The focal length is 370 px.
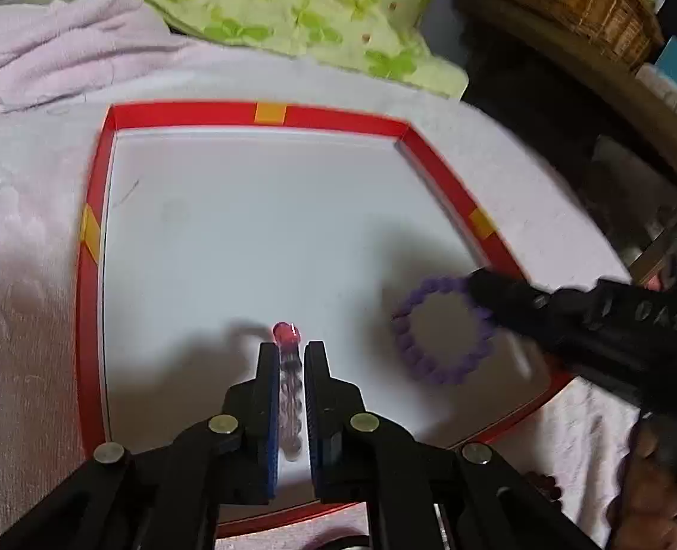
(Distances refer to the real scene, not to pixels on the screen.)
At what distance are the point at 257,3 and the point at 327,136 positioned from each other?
1.379ft

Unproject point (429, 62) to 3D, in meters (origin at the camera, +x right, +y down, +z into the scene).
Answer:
(0.182, -0.389, 0.585)

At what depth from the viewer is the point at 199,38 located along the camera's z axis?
422 mm

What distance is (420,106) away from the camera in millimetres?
502

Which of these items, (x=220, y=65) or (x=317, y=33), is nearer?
(x=220, y=65)

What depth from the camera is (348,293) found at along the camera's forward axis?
203mm

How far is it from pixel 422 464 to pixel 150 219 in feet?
0.611

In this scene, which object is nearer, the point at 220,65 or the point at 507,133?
the point at 220,65

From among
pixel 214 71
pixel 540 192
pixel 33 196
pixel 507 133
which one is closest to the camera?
pixel 33 196

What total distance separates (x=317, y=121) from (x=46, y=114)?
0.850 feet

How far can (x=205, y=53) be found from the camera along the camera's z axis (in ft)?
1.266

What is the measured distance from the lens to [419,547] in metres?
0.047

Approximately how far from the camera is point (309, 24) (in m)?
0.538

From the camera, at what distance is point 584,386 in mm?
242

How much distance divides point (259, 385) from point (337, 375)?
0.079 m

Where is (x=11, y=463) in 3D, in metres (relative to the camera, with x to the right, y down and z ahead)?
(-0.130, 0.082, 0.089)

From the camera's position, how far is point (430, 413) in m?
0.176
